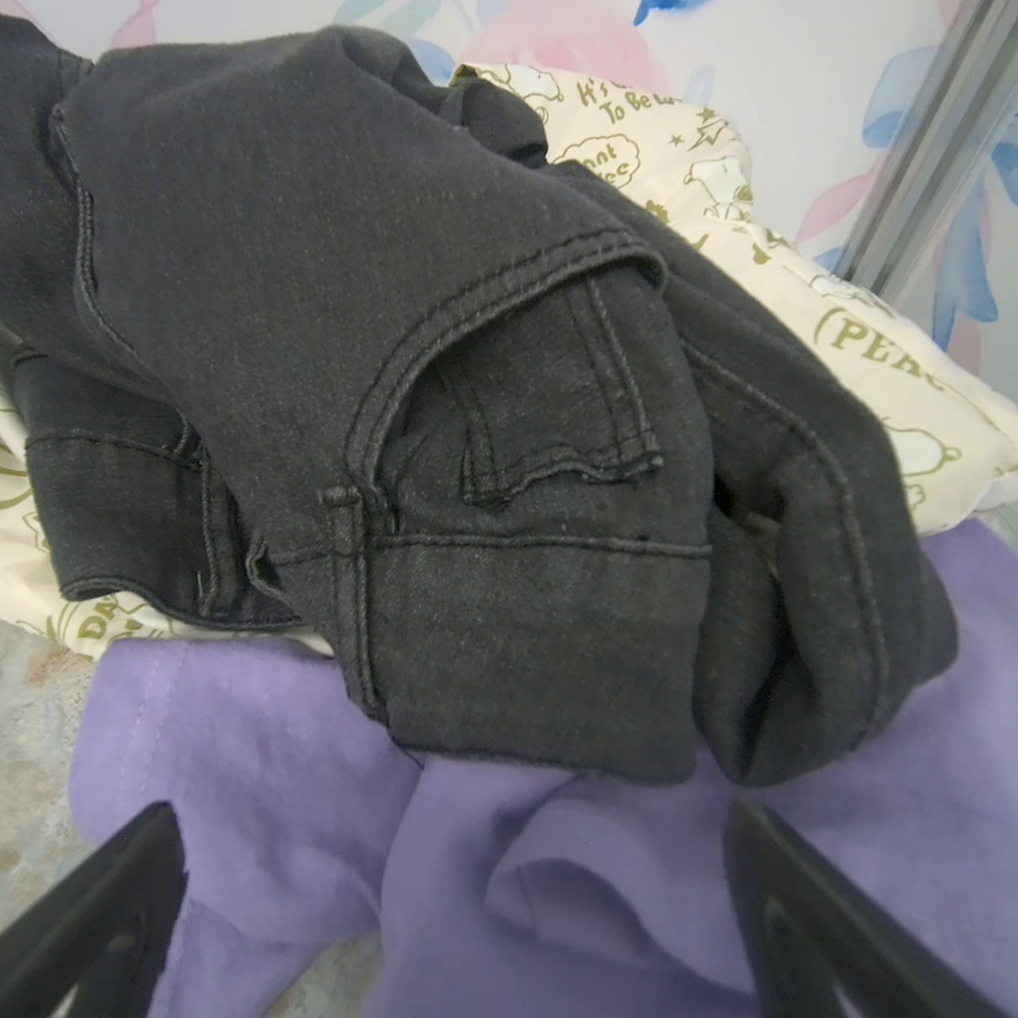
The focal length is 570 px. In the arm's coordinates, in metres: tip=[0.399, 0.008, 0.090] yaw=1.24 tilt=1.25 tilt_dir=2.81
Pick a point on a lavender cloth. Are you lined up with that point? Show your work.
Lavender cloth: at (1006, 749)
Going straight down, the gripper lands at: (447, 902)
Gap right in the picture ≈ 0.138 m
Gap up in the picture ≈ 0.028 m
Picture right, in the arm's axes = (cos(yaw), sin(yaw)) = (cos(1.24), sin(1.24)) = (0.325, 0.946)
Picture up, in the arm's axes = (-sin(yaw), cos(yaw)) = (-0.946, 0.325)
Move = gap right × picture right + gap up × picture up = 0.138 × (0.325, 0.946) + 0.028 × (-0.946, 0.325) = (0.018, 0.140) m
Goal = tip + move = (0.399, 0.008) + (0.018, 0.140) = (0.417, 0.148) m
Length of the move = √(0.018² + 0.140²) = 0.141 m
Lined up (within 0.02 m)? 0.141 ≥ 0.02, so no
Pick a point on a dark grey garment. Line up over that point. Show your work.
Dark grey garment: at (389, 353)
Going straight down, the gripper lands at: (447, 902)
Gap right in the picture ≈ -0.016 m
Gap up in the picture ≈ 0.097 m
Picture right, in the arm's axes = (cos(yaw), sin(yaw)) = (cos(1.24), sin(1.24)) = (0.325, 0.946)
Picture up, in the arm's axes = (-sin(yaw), cos(yaw)) = (-0.946, 0.325)
Move = gap right × picture right + gap up × picture up = -0.016 × (0.325, 0.946) + 0.097 × (-0.946, 0.325) = (-0.097, 0.016) m
Goal = tip + move = (0.399, 0.008) + (-0.097, 0.016) = (0.302, 0.024) m
Length of the move = √((-0.097)² + 0.016²) = 0.098 m
Lined up already (within 0.02 m)? 0.098 ≥ 0.02, so no
